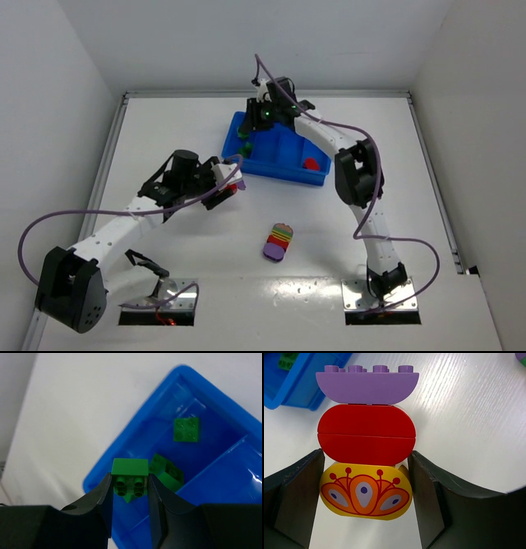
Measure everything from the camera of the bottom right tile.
What is the maximum extent of the purple brick at (367, 386)? Measure in cm. 6 centimetres
Tell me how wide the purple brick at (367, 386) is. Measure in cm. 2 centimetres
Where along the depth axis is the yellow brick at (365, 493), counting from the camera? Measure in cm. 13 centimetres
